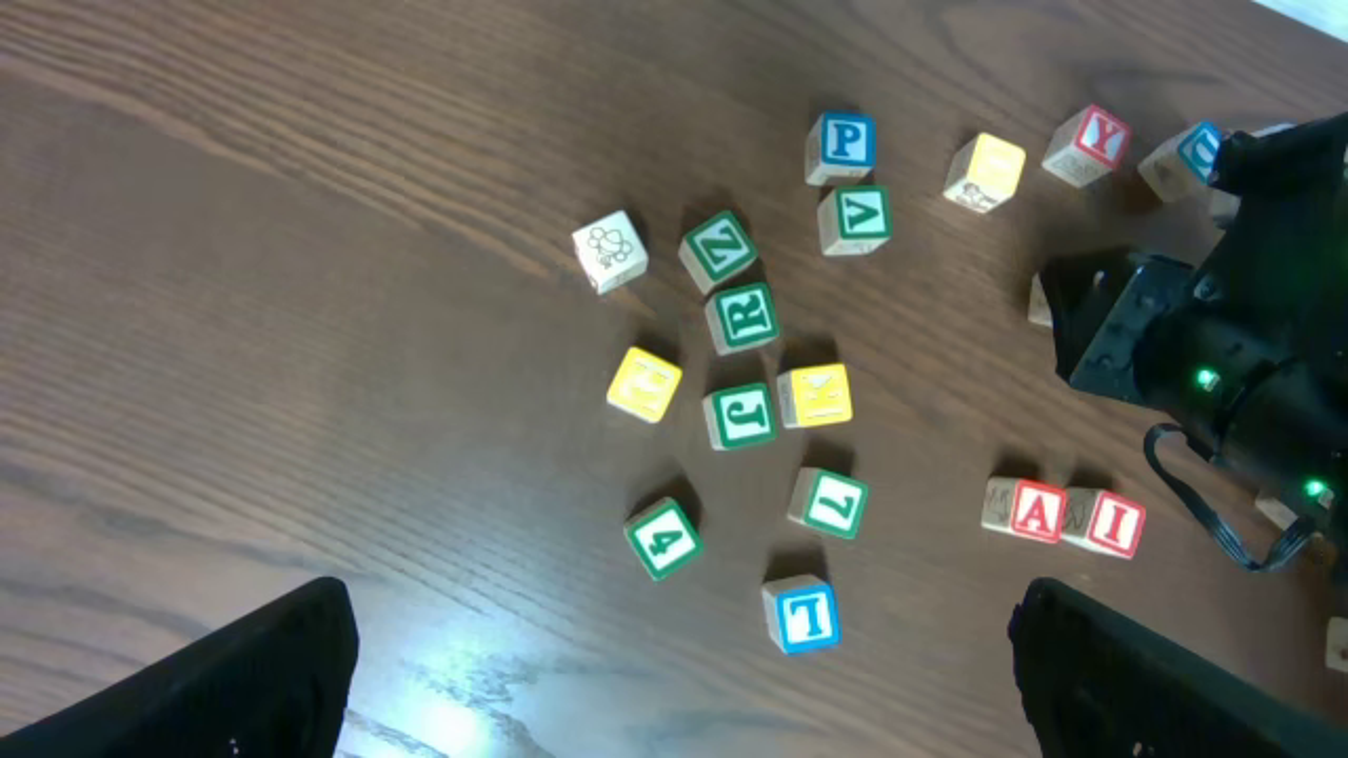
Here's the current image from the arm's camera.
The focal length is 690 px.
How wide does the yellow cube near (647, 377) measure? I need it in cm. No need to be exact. 3
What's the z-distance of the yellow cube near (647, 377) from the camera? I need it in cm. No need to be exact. 35
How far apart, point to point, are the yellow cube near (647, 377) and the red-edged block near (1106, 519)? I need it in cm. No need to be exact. 26
